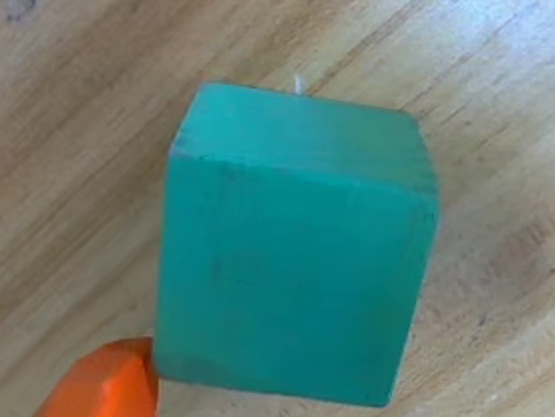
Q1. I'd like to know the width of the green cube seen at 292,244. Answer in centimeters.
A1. ~4.0 cm

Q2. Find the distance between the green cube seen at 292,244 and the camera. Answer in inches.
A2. ~4.7 in

